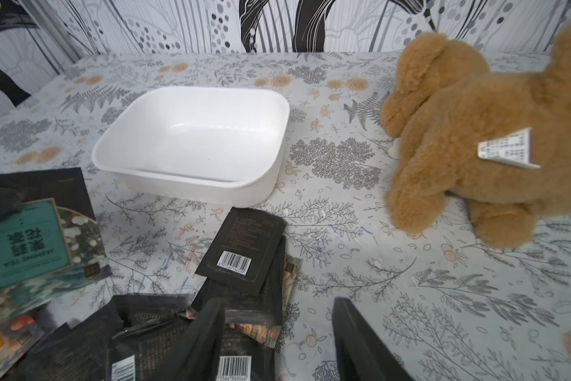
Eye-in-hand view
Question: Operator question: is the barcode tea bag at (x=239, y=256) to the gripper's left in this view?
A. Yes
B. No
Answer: A

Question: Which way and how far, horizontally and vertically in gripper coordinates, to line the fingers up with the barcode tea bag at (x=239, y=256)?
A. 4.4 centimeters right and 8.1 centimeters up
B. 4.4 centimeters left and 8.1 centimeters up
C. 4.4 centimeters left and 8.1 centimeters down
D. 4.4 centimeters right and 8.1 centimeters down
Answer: C

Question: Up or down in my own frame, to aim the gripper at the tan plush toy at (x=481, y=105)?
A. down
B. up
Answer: B

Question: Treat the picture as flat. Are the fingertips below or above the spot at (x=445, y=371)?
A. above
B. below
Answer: A

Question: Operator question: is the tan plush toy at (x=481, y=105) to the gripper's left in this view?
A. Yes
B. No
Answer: B

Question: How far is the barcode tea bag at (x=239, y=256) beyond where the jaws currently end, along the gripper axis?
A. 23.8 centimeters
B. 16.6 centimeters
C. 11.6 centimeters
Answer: C

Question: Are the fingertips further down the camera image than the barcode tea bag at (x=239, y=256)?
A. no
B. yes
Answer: B

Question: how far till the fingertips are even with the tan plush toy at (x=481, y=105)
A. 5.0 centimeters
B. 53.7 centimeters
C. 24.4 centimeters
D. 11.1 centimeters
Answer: D

